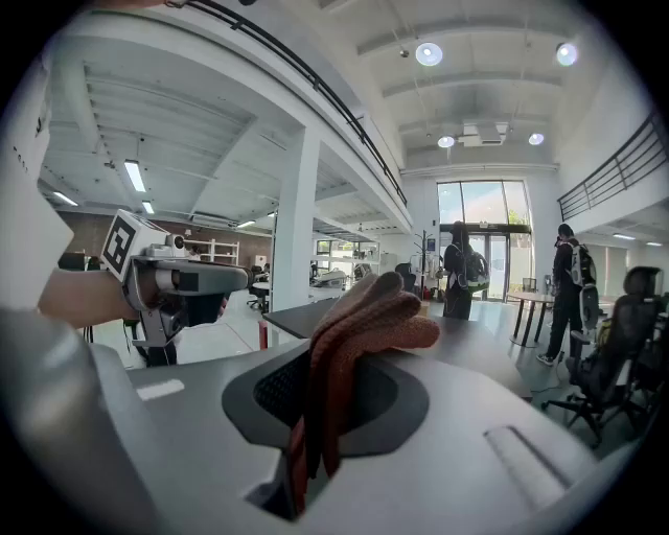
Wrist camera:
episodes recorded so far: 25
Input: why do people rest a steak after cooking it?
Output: resting lets the juices settle back into the meat so less runs out when you cut it.
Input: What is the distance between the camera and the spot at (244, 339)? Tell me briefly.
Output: 7.5 feet.
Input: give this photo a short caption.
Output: a fisheye view of a bright, open workspace with a reddish-brown glove-like item up front.
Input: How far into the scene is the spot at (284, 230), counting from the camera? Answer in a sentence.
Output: I'd say 4.2 feet.
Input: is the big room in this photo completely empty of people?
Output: no, there are people standing in the background.
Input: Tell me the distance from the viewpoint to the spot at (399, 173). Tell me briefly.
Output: Maybe 17.6 feet.
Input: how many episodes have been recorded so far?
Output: 25 episodes
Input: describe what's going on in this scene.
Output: it's a wide fisheye view of a bright, white indoor space with a high ceiling and an upper level with railings. a reddish-brown glove-like item sits in the middle foreground, and an arm with a gripper-like device carrying a black and white marker is on the left. a couple of people with backpacks stand further back near tall windows, with office chairs and tables around.
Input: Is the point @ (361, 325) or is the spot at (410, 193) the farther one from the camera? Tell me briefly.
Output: Looks like the spot at (410, 193).
